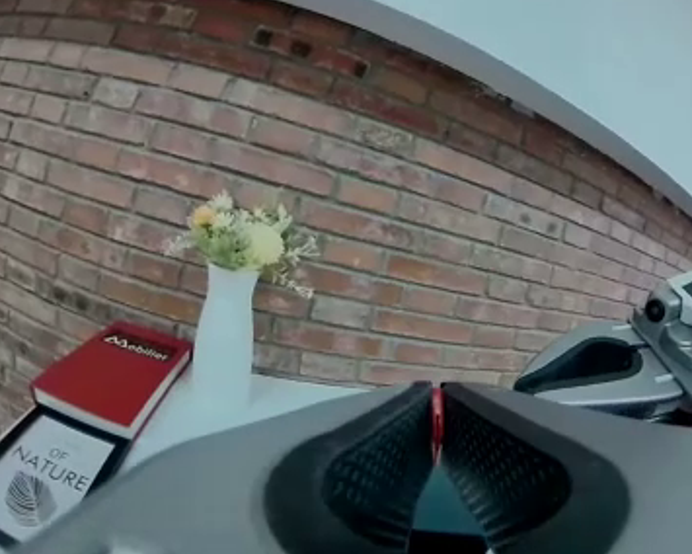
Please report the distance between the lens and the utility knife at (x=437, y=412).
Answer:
about 0.103 m
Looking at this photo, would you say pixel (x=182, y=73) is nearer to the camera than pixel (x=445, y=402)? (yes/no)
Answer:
no
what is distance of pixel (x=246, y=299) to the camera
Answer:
about 0.457 m
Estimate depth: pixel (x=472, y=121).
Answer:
about 0.518 m
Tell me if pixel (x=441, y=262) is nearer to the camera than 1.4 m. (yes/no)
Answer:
yes
